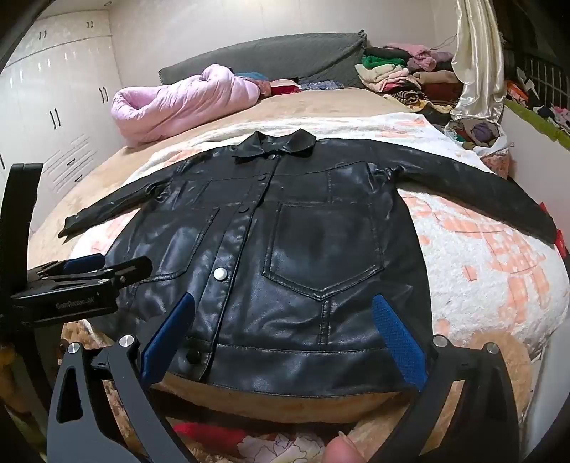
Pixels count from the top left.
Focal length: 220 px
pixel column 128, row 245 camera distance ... 276 mm
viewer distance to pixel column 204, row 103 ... 956 mm
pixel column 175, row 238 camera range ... 276 mm
